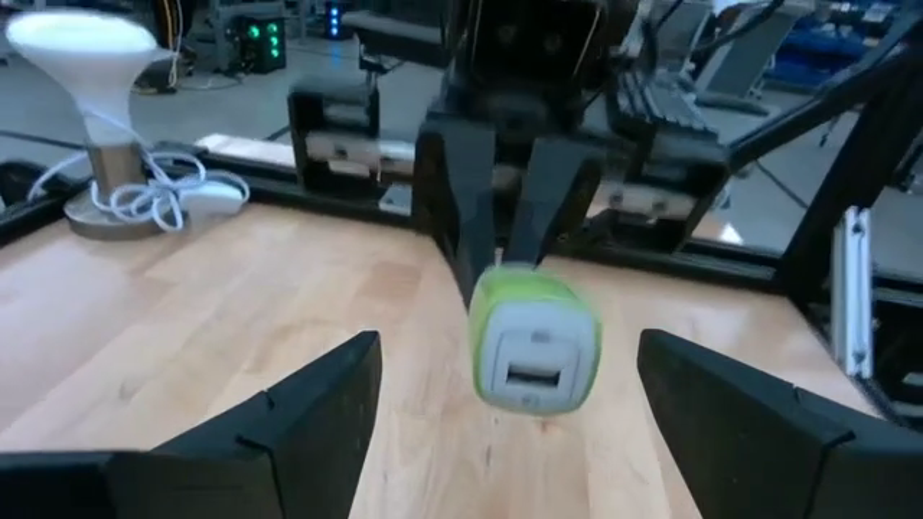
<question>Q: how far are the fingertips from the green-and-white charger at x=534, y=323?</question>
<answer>Approx. 0.9 centimeters.</answer>
